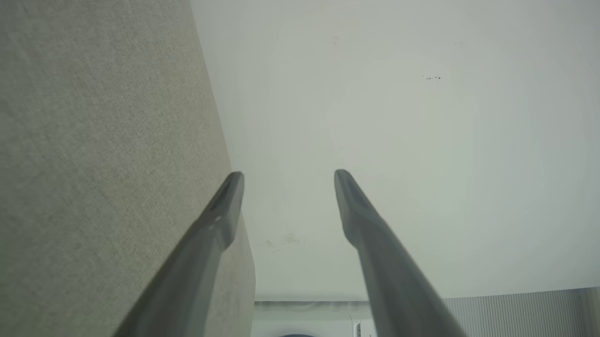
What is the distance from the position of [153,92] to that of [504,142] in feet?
3.02

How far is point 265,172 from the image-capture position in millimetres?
735

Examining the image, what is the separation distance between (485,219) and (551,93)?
0.51m

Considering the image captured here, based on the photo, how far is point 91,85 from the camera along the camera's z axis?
5.91 inches

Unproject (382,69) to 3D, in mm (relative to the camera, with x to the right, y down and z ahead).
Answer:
(212, -230, 573)

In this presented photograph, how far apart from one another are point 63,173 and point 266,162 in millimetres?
580

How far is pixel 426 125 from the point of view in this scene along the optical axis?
2.171 ft

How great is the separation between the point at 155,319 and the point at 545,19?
0.86 m

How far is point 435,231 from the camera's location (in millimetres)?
904

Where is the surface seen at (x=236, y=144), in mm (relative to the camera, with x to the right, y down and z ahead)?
(-183, -50, 674)

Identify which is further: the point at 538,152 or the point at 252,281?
the point at 538,152

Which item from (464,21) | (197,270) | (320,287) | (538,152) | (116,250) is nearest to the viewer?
(197,270)

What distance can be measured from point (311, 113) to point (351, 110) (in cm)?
11.1

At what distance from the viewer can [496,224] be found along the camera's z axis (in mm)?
892

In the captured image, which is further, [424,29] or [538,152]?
[538,152]

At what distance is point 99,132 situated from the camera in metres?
0.16

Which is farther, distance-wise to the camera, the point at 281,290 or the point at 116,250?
the point at 281,290

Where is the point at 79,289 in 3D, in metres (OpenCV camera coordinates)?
(-0.142, 0.084, 0.140)

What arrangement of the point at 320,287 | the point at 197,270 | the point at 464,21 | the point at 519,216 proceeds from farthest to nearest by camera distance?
the point at 320,287 > the point at 519,216 > the point at 464,21 > the point at 197,270

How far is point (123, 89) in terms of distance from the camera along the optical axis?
0.18m

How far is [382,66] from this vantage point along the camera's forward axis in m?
0.57

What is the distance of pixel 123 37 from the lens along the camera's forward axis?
17.9 centimetres

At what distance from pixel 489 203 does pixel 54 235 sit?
1125mm
